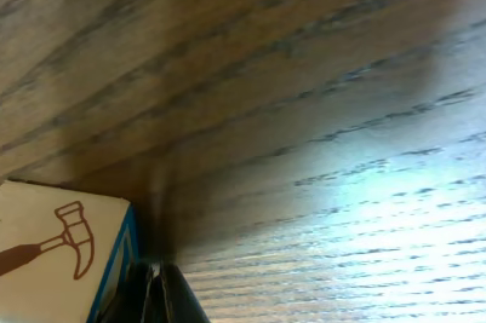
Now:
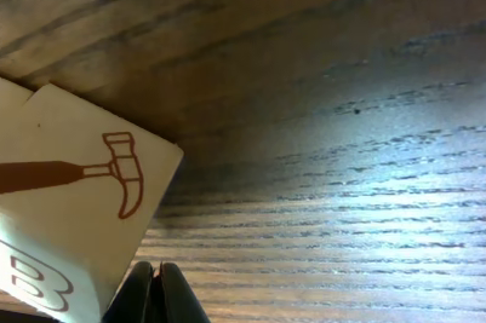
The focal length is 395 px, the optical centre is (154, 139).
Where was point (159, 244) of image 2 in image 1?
hidden
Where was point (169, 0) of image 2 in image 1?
[51, 147]
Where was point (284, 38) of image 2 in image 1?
[135, 167]
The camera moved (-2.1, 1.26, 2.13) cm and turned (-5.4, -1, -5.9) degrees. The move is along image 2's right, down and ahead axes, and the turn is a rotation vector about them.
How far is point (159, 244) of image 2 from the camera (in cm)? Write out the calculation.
In image 1: hidden, so can't triangulate
Depth by eye ~ 10.8 cm
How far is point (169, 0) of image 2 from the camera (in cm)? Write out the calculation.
In image 1: (51, 147)
Lens distortion: small
With the camera's turn undone = (51, 147) rotated by (5.4, 1, 5.9) degrees = (60, 100)
Disparity in x = 60 - 169 = -109 px
Pixels from centre = 60 - 154 = -94 px
Depth = (focal length * move right - pixels from centre * move ahead) / disparity = (395 * (-2.1) - (-94) * 2.13) / (-109) = (-829.5 - (-200.22)) / (-109) = -629.28 / (-109) = 5.8 cm
